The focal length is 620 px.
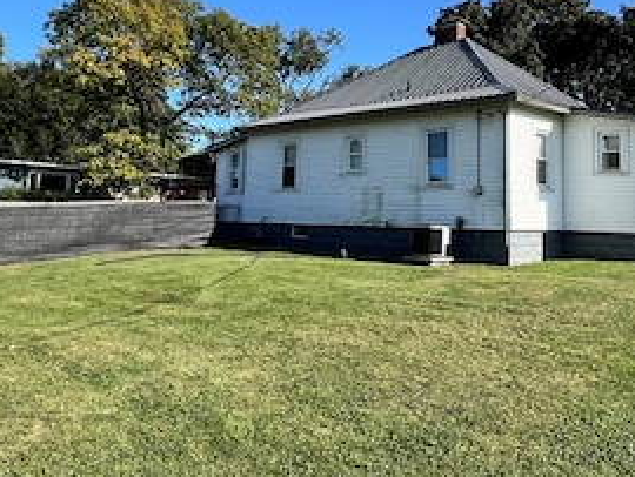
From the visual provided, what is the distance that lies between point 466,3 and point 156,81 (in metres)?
15.3

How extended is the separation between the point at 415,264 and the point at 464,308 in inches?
199

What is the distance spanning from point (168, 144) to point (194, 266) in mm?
18902

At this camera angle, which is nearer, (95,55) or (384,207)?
(384,207)

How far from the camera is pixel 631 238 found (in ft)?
41.6

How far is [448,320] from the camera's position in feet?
22.2

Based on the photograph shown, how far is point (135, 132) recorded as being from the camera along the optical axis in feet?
88.8

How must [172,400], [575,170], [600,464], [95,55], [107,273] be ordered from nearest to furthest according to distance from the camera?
[600,464] → [172,400] → [107,273] → [575,170] → [95,55]

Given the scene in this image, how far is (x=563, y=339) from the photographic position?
582 centimetres

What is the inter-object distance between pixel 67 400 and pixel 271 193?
12.9 meters

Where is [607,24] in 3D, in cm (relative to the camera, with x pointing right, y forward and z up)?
(1323, 2551, 974)

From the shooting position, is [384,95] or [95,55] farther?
[95,55]

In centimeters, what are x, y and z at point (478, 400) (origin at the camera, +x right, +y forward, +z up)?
(116, 448, -110)

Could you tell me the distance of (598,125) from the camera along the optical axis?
13.0 meters

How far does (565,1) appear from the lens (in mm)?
27966

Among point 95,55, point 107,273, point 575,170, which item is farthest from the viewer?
point 95,55

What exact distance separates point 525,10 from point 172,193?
19.7 metres

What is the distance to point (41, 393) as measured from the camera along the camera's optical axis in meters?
5.02

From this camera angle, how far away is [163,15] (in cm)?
2600

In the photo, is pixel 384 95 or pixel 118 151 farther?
pixel 118 151

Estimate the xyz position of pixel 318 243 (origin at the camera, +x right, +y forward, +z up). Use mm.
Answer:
(147, 15838, 22)

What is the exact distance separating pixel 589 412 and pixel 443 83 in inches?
433

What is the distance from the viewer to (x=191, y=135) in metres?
31.4
